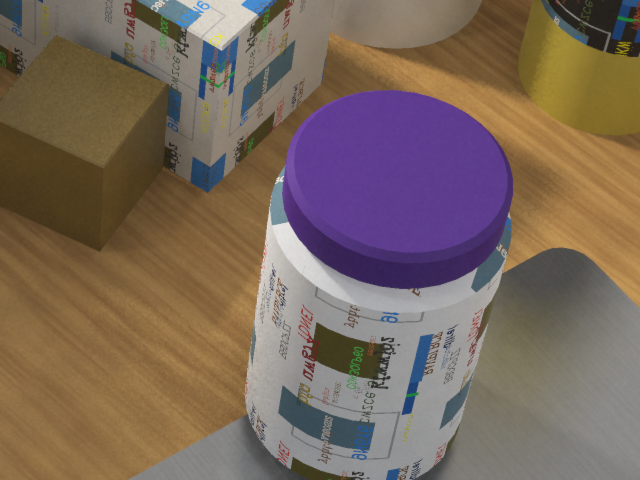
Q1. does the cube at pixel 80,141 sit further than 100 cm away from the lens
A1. No

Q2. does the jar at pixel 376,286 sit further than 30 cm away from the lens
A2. Yes

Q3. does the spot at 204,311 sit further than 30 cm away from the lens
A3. Yes

